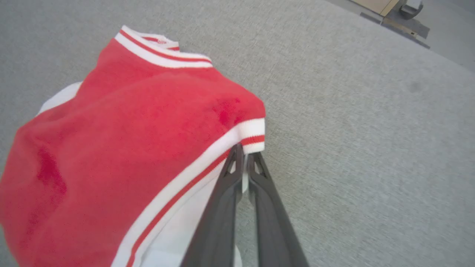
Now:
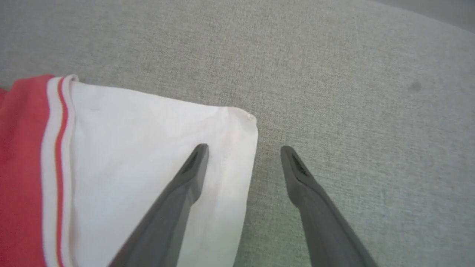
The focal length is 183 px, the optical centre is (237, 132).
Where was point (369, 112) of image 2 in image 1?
[438, 160]
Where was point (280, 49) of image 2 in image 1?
[388, 98]
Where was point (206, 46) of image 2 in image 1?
[337, 81]
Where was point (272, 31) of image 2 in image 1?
[385, 82]
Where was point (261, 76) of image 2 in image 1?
[371, 114]
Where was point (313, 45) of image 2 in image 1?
[412, 100]
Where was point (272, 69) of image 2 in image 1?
[380, 111]
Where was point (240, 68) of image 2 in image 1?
[358, 104]
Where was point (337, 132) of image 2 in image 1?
[414, 167]
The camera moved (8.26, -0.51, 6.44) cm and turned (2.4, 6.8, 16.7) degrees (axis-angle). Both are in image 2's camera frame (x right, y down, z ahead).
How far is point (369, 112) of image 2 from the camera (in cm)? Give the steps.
Match in image 1: (438, 160)
Lens distortion: too large to triangulate
Estimated depth ≈ 12.3 cm
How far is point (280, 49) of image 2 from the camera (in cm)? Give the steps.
Match in image 1: (388, 98)
Lens distortion: small
With the camera's turn undone = (388, 98) rotated by (-2.4, -6.8, -16.7) degrees = (340, 73)
Shift in x = 340 − 280 = 60 px
Pixels from centre = 340 − 237 = 103 px
Depth = (focal length × move right − pixels from centre × move ahead) ÷ shift = (183 × 8.26 − 103 × 6.44) ÷ 60 = (1511.58 − 663.32) ÷ 60 = 848.26 ÷ 60 = 14.1 cm
